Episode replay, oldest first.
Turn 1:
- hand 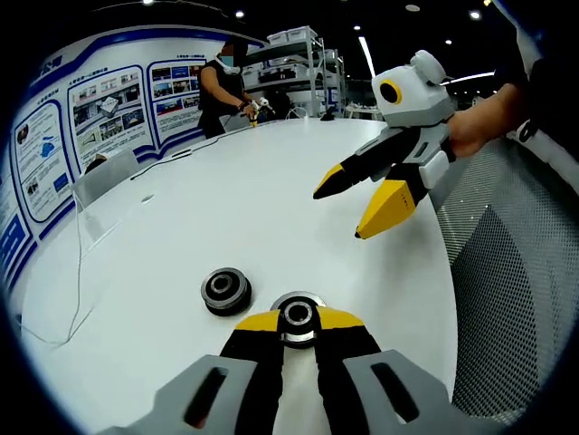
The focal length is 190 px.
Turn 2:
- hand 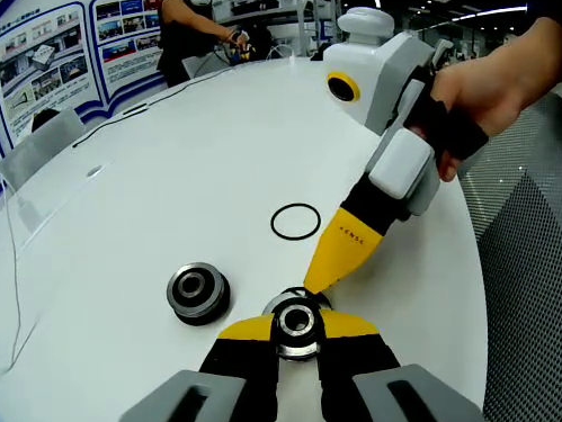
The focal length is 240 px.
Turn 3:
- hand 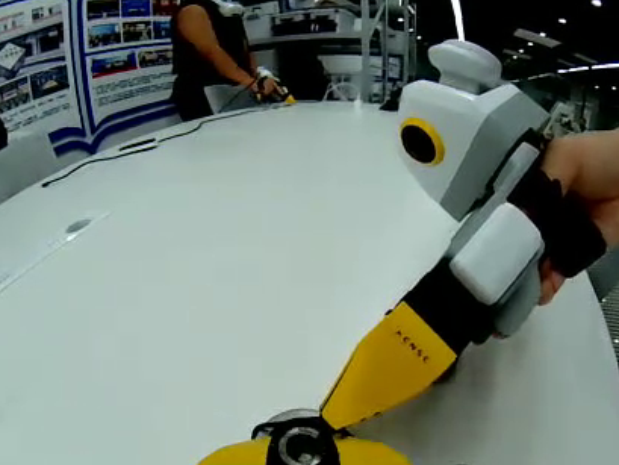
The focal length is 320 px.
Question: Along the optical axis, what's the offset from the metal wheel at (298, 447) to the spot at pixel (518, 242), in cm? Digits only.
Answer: -2.6

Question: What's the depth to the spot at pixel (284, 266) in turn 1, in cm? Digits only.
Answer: 18.5

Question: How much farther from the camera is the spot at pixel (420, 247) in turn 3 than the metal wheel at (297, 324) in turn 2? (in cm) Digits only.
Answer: 15.6

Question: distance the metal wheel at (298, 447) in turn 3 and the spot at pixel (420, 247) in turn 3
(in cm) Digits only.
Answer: 21.5

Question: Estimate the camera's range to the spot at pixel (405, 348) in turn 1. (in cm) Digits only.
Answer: 10.2

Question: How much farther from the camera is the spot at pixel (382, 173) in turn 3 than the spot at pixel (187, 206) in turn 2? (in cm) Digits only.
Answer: 22.9

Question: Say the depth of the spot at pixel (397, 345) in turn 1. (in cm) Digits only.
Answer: 10.5

